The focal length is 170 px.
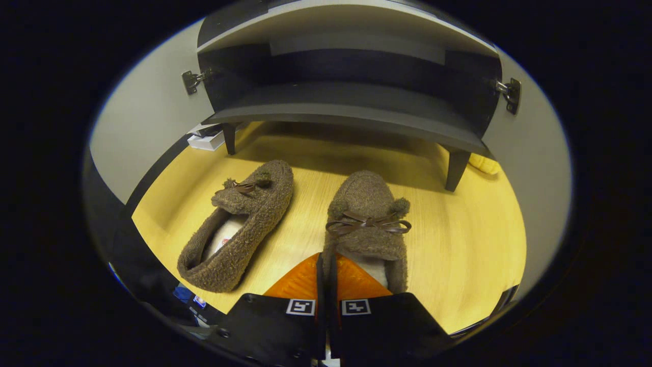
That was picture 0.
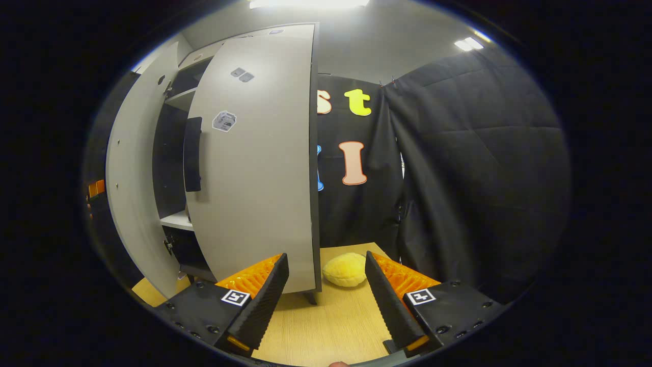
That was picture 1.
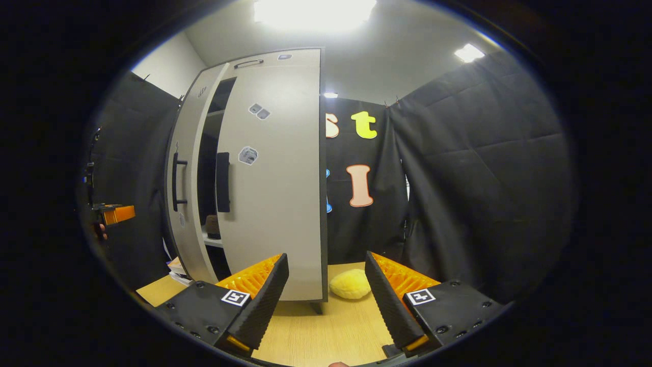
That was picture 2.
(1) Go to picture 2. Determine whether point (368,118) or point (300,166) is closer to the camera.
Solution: point (300,166)
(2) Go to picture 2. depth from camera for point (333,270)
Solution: 84.7 cm
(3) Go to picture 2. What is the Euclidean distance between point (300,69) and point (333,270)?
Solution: 108.4 cm
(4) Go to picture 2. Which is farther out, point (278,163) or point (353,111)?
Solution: point (353,111)
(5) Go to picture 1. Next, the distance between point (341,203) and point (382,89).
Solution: 108.8 cm
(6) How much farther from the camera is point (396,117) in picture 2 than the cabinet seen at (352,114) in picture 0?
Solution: 91.9 cm
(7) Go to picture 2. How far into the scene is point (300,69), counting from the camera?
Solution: 36.2 cm
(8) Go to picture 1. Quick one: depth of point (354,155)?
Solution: 102.6 cm
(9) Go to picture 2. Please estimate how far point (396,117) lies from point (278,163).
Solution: 113.6 cm
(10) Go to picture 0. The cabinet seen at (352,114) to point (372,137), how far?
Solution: 17.4 cm
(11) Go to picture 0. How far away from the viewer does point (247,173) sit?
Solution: 26.4 cm
